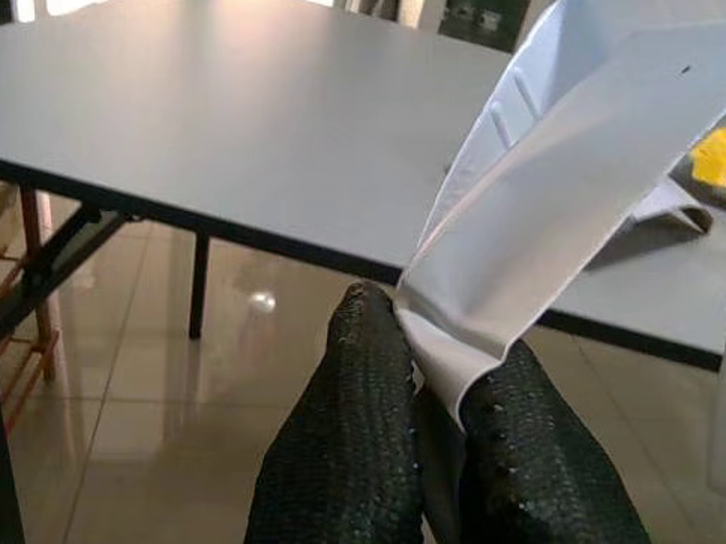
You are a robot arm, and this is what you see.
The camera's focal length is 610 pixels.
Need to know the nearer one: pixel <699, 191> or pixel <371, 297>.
Between pixel <371, 297> and pixel <699, 191>, the nearer to the camera turns out to be pixel <371, 297>.

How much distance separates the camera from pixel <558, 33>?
Pixel <558, 33> is at a depth of 12.3 centimetres.

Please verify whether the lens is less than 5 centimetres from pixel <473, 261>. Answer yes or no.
No.

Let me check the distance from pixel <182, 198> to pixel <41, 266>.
Taking depth into account, pixel <182, 198> and pixel <41, 266> are 30.9 centimetres apart.

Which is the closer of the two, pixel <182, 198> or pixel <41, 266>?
Pixel <182, 198> and pixel <41, 266> differ in depth, and the closer of them is pixel <182, 198>.

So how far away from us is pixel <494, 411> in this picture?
Pixel <494, 411> sits 6.4 centimetres from the camera.

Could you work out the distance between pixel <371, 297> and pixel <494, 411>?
As the crow flies, pixel <371, 297> to pixel <494, 411> is 2.5 centimetres.

